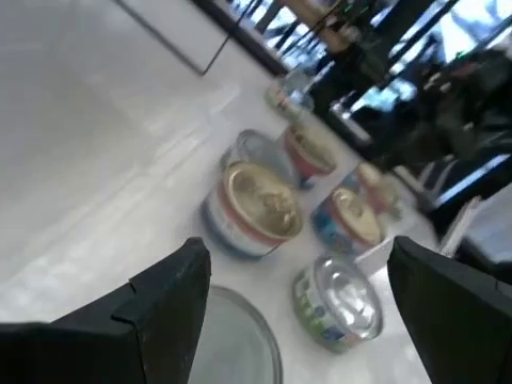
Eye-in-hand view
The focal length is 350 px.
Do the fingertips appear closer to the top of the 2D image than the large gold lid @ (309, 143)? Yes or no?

No.

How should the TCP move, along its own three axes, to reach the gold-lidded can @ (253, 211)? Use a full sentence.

In the tool frame, the offset from the fingertips to the gold-lidded can @ (253, 211) is 2.2 centimeters to the left, 5.4 centimeters down and 16.4 centimeters forward.

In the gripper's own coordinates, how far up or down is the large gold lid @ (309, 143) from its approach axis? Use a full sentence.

For the arm to point straight at the large gold lid @ (309, 143), its up/down shift in the end effector's frame is 3.6 centimeters down.

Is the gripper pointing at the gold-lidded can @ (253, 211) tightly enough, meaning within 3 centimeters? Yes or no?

No

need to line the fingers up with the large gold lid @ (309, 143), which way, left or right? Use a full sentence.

The side of the gripper that the large gold lid @ (309, 143) is on is the right.

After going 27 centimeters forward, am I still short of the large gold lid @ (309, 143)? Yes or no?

Yes

